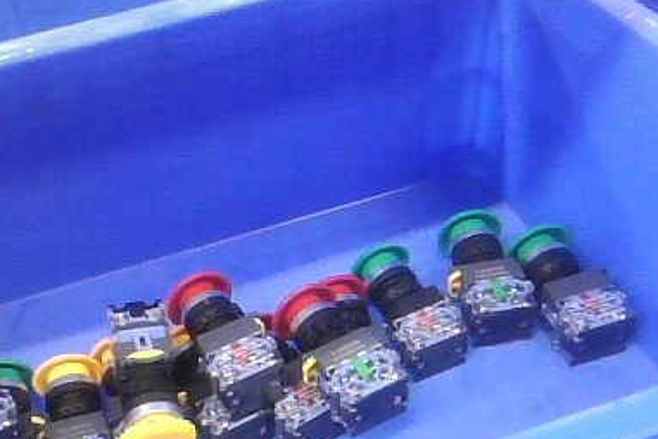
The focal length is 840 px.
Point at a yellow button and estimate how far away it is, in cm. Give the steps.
Pixel: (161, 434)
Edge pixels: (120, 438), (196, 438)
Span in the image = 196 - 120 = 76 px
True span ≈ 3.6 cm
Depth = focal length * true span / span in the image = 840 * 3.6 / 76 = 39.8 cm
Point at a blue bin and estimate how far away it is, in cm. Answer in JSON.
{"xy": [270, 127], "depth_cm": 50.8}
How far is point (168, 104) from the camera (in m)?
0.477
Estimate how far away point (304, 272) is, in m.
0.531
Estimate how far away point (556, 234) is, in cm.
48.5
